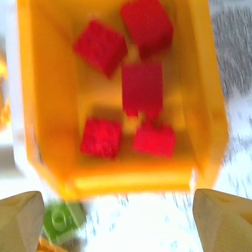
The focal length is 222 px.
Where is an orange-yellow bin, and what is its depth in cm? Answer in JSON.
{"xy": [125, 178], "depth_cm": 16.3}
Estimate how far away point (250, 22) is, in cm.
19.5
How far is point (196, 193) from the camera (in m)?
0.090
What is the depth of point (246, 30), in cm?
19.5
